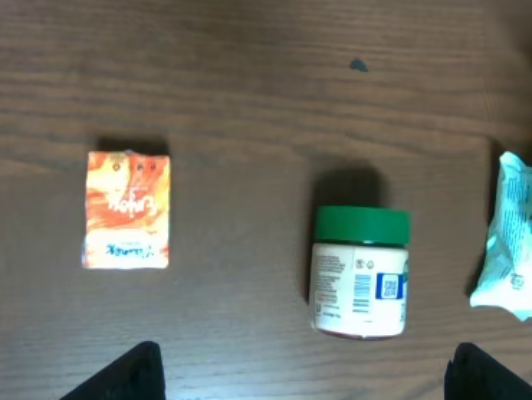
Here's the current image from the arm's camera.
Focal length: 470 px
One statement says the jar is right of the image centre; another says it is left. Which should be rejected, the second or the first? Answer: the second
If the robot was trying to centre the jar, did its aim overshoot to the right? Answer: no
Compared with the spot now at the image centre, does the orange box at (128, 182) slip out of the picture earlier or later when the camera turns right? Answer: earlier
